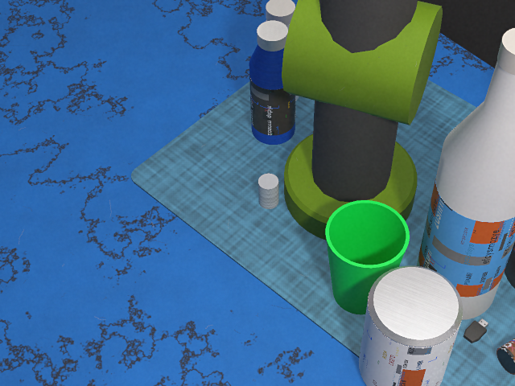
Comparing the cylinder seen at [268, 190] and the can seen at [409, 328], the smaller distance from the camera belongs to the can.
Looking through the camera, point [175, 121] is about 38 inches away.
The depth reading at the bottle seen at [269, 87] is 34 inches.
